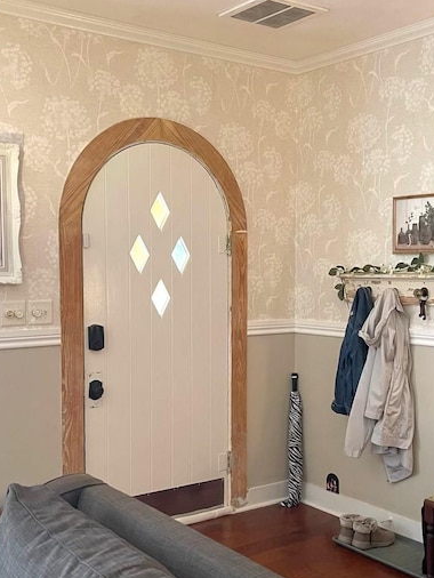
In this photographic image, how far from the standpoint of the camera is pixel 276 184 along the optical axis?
15.0 ft

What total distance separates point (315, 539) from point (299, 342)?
122cm

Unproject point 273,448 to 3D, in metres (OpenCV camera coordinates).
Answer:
(0.35, 0.99, 4.59)

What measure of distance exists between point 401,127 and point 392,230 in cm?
55

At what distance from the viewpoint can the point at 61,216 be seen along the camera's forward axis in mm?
3738

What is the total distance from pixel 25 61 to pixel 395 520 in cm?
304

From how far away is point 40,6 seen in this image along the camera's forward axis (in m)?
3.63

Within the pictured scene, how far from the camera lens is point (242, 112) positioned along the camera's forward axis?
439cm

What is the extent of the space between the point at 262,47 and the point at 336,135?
25.7 inches

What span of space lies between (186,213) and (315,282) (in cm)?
93

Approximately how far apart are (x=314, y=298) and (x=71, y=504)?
264 centimetres

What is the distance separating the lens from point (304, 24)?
388 centimetres

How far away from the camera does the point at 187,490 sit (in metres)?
4.25

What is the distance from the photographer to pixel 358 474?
4251 millimetres

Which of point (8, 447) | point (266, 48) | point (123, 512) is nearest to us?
point (123, 512)

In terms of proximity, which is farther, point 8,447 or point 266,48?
point 266,48

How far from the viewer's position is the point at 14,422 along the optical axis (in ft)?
11.8

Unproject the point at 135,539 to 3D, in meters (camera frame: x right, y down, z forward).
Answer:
(-0.21, 0.64, 1.89)

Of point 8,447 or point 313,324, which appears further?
point 313,324

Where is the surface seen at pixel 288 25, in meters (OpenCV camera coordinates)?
(0.37, -1.36, 3.89)

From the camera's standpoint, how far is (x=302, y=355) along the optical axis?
464 centimetres

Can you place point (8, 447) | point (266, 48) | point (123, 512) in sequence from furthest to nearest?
point (266, 48)
point (8, 447)
point (123, 512)
